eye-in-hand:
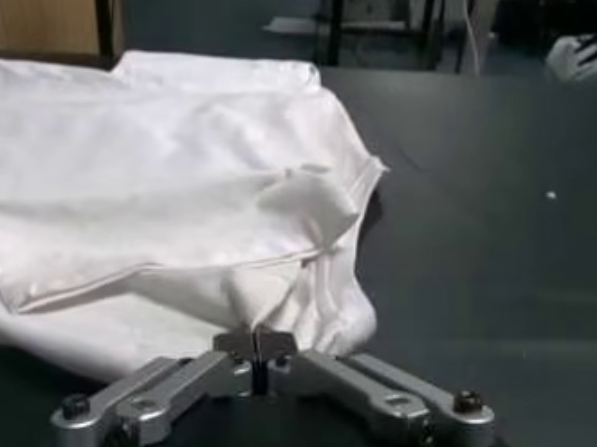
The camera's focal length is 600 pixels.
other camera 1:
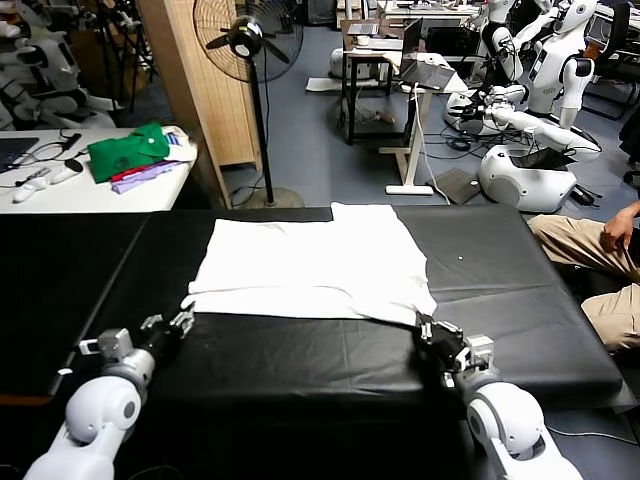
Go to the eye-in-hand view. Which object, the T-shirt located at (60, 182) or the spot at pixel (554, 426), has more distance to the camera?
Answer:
T-shirt located at (60, 182)
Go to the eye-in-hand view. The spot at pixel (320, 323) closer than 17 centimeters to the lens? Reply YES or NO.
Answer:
NO
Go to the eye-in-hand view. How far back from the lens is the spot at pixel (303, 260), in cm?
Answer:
28.9
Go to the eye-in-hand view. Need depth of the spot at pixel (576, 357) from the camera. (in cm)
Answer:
27.6
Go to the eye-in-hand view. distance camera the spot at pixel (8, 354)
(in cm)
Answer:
25.0
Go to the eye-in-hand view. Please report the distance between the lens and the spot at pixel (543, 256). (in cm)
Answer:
33.8
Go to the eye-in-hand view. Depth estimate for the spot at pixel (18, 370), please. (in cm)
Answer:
24.4
